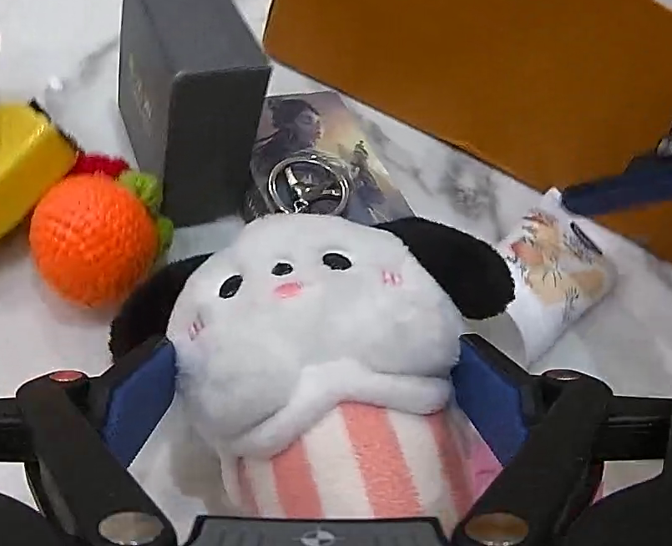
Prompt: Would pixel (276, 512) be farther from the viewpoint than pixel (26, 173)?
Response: no

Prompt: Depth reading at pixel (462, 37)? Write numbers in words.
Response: ten inches

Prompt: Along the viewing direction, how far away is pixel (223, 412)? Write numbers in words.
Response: five inches

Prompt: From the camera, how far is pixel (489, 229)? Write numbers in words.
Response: eleven inches

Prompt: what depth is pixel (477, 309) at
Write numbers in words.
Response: six inches

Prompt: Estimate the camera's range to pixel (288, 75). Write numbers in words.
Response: twelve inches

